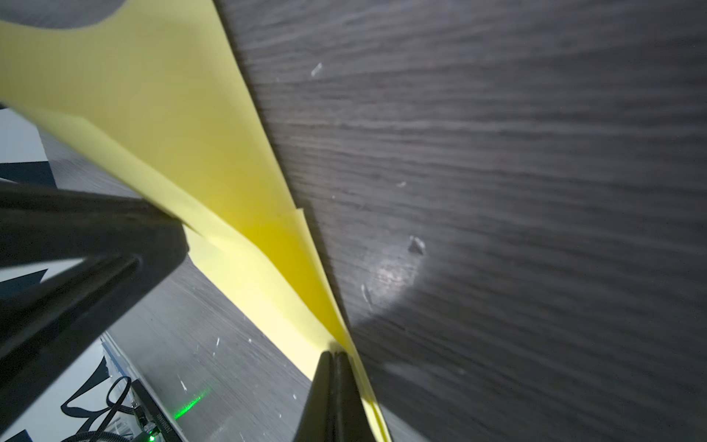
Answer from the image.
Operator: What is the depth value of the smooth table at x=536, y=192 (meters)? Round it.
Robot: Roughly 0.05 m from the viewpoint.
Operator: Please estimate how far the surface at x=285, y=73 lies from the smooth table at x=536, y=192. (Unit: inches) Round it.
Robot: Roughly 3 in.
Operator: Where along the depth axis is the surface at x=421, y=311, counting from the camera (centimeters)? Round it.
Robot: It's 7 cm away.
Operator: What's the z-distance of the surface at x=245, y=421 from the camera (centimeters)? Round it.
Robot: Close to 17 cm.
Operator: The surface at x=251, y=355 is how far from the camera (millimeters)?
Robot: Depth: 138 mm.
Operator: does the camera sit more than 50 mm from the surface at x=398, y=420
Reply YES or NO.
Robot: YES
